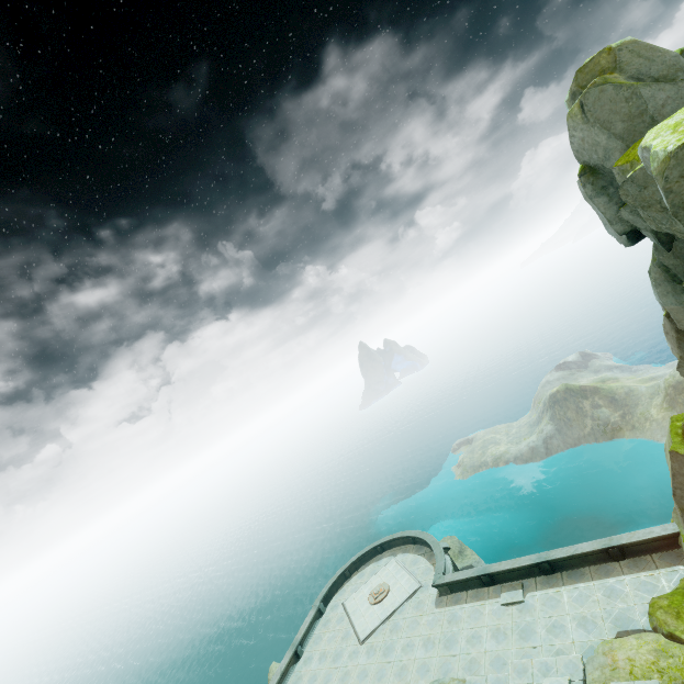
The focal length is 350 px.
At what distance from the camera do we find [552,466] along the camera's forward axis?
1961 inches

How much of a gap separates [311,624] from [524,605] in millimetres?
17388

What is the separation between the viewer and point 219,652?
75.3 metres

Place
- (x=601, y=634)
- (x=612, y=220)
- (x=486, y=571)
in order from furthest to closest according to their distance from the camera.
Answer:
(x=486, y=571) → (x=601, y=634) → (x=612, y=220)

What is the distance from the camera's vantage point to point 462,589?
2292 centimetres

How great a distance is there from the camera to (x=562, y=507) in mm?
45287

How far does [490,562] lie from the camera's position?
4364cm

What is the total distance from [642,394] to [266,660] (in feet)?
232

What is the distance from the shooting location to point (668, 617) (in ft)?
46.6

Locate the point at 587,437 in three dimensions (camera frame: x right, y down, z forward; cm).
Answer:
(3386, 1323, 4843)

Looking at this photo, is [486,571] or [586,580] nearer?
[586,580]

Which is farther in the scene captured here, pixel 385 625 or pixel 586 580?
pixel 385 625

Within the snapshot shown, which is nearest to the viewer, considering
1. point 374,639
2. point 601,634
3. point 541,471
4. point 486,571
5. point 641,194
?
point 641,194

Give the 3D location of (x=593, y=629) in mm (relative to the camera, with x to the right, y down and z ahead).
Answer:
(11692, 13396, 16247)

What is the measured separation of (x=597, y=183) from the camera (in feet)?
41.6

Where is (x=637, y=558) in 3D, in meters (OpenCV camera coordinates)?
(15.27, 11.21, 18.13)

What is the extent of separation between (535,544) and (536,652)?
31.8 meters

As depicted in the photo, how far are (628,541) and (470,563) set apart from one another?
70.7ft

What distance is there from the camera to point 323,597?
30210 millimetres

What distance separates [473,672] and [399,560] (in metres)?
12.7

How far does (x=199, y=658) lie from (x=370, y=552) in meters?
73.9

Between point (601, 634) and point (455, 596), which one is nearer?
point (601, 634)

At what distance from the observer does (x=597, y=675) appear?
554 inches
